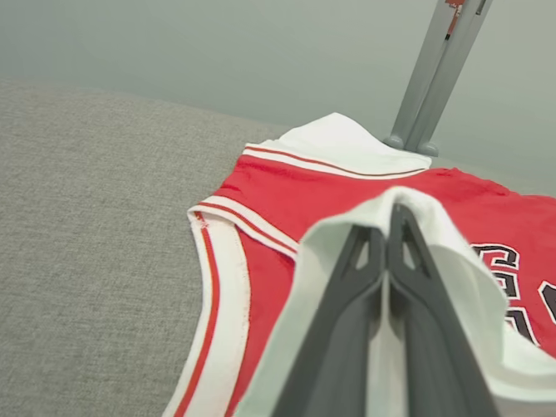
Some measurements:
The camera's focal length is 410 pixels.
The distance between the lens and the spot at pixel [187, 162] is 11.9 inches.
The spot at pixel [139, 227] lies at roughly 9.6 inches from the camera.
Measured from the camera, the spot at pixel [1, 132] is 11.9 inches away.
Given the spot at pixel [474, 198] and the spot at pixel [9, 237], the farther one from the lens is the spot at pixel [474, 198].
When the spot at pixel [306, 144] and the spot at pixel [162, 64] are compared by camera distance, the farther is the spot at pixel [162, 64].
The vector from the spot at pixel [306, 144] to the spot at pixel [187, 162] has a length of 4.0 inches.
